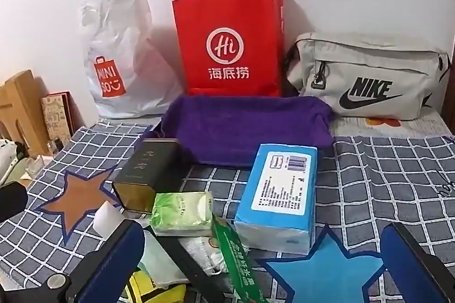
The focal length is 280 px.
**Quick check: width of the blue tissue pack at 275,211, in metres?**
0.090 metres wide.

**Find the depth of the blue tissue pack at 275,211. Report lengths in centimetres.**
The camera is 32.1 centimetres from the blue tissue pack at 275,211.

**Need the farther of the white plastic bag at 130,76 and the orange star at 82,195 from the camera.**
The white plastic bag is deeper.

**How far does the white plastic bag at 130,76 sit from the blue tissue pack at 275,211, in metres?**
They're about 0.457 metres apart.

